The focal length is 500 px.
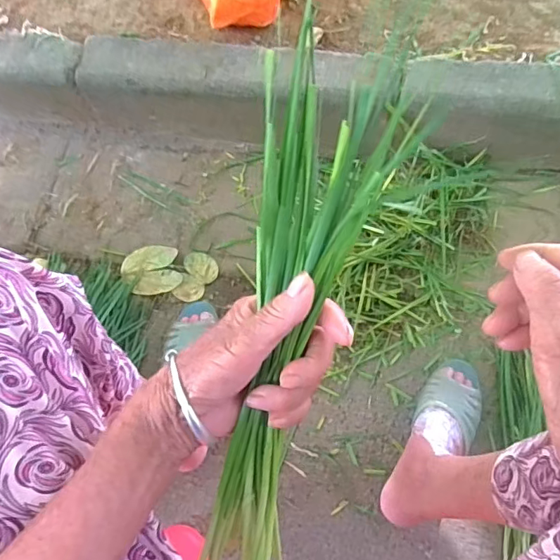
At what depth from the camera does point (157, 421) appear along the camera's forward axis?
0.287m

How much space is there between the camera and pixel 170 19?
2.856 ft

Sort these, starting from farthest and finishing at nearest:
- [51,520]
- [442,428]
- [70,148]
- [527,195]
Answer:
[70,148]
[527,195]
[442,428]
[51,520]

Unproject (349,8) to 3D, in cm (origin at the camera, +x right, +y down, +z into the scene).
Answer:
(11.8, -45.7, 86.3)

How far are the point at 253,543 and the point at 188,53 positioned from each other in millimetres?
727

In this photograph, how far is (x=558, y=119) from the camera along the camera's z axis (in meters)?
0.737

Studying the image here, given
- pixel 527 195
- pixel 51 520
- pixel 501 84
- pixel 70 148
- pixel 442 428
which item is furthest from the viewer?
pixel 70 148

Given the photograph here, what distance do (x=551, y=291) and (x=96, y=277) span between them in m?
0.685

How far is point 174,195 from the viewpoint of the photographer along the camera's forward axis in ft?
2.848

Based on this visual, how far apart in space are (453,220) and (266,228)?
57.7cm

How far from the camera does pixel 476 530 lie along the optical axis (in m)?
0.632

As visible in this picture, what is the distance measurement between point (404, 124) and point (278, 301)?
580mm

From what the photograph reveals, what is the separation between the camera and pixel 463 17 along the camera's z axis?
2.725 feet

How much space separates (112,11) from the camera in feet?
2.907

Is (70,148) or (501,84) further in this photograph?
(70,148)

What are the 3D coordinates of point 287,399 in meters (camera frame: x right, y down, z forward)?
(0.005, 0.072, 0.295)

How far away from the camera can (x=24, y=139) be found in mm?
917

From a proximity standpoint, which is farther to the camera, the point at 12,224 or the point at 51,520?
the point at 12,224

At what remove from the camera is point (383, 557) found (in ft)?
2.071

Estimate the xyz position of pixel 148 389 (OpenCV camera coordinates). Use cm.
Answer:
(-7.7, 6.4, 29.3)

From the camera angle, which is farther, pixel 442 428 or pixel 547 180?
pixel 547 180

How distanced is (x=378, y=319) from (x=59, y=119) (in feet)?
2.128

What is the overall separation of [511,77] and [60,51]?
0.693m
